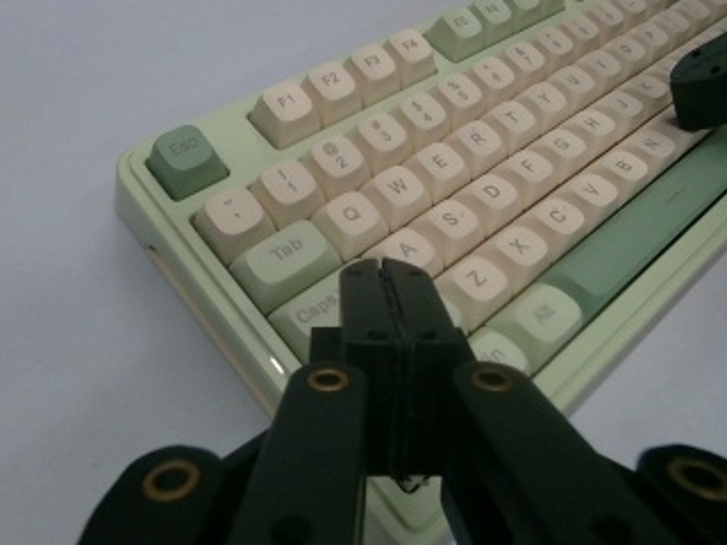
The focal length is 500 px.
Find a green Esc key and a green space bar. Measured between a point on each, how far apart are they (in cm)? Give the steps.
Green Esc key: at (185, 164), depth ≈ 14.4 cm
Green space bar: at (594, 273), depth ≈ 14.1 cm
Gap in the image plane ≈ 12.3 cm
Depth gap = 14.4 - 14.1 = 0.3 cm
Straight-line distance = sqrt(gap in the image plane^2 + depth gap^2) = sqrt(12.3^2 + 0.3^2) = 12.3 cm
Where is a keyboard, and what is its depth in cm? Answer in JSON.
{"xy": [475, 153], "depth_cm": 16.4}
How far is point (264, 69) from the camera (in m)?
0.233
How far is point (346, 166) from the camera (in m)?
0.152
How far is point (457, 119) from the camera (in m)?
0.173
